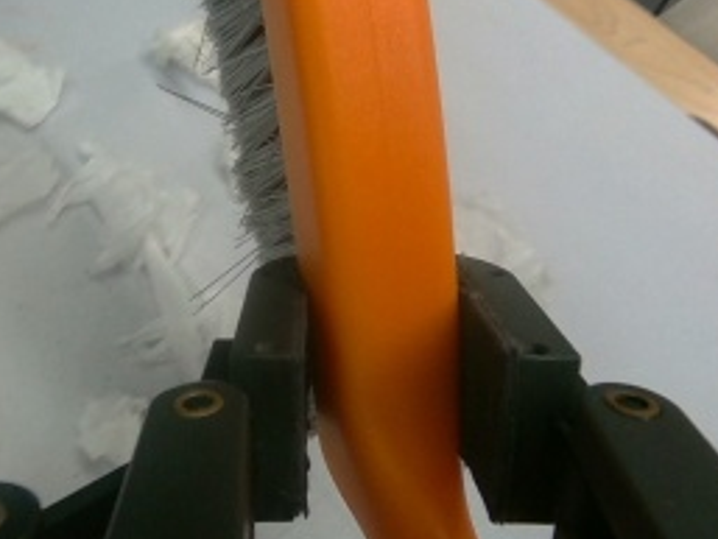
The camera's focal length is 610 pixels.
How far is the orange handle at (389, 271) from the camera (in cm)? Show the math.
Physical size ≈ 2.2 cm
Opposite edges: (308, 283), (455, 263)
Size in the image = √((455 − 308)² + (283 − 263)²) = 148 px
Distance = focal length × physical size / size in the image = 610 × 2.2 / 148 = 9.1 cm
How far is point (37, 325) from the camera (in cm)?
21.8
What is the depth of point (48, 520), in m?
0.064
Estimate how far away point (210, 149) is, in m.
0.272
